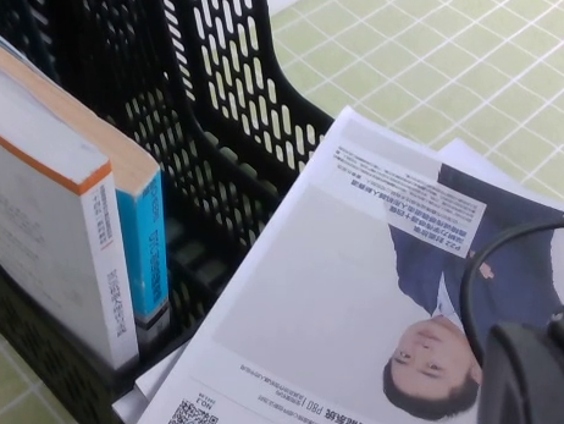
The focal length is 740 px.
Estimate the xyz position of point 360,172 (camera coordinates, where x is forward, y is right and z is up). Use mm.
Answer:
(509, 54, 27)

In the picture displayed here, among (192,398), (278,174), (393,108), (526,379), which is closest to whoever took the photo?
(526,379)

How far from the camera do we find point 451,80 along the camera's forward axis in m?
0.77

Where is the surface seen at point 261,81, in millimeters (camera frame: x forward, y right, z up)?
(567, -15, 101)

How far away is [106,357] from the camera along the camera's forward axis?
1.327ft

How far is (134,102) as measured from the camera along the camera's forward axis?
23.33 inches

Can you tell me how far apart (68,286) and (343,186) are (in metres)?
0.20

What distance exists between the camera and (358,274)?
457 millimetres

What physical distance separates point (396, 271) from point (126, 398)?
17.7cm

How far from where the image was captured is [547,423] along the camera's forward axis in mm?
85

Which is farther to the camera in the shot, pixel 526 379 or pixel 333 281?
pixel 333 281

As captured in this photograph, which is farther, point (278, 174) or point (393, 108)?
point (393, 108)

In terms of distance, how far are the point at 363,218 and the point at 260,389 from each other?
13.8 centimetres

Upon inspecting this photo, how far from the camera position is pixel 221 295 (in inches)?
17.13

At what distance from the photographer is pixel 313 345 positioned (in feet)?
1.39

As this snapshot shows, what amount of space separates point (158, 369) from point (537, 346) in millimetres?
324

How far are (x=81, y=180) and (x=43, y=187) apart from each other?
0.097 ft

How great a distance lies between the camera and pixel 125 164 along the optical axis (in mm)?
323

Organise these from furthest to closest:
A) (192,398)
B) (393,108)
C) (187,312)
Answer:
(393,108)
(187,312)
(192,398)

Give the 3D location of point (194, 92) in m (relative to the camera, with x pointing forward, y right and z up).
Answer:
(0.623, -0.074, 0.101)

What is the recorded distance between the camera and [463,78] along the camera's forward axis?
77.3 centimetres

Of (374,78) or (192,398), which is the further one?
(374,78)

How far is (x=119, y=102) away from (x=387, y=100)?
0.28 m
